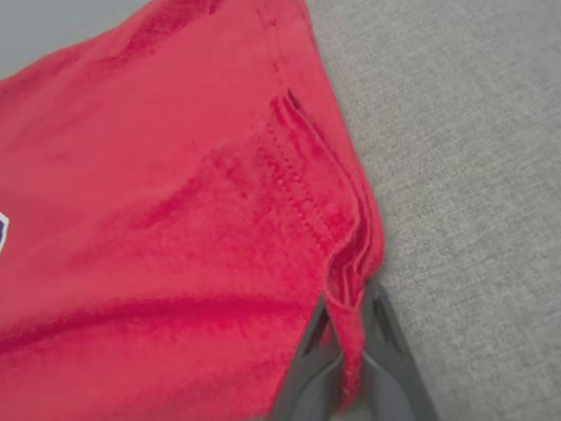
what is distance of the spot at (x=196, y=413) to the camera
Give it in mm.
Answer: 101 millimetres
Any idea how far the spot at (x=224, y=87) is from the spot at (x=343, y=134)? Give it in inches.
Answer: 2.4 inches
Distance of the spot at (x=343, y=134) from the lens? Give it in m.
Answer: 0.121 metres
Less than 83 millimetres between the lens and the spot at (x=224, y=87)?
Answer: no
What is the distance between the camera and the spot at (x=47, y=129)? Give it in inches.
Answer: 8.0 inches
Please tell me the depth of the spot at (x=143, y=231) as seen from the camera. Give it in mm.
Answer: 138 millimetres
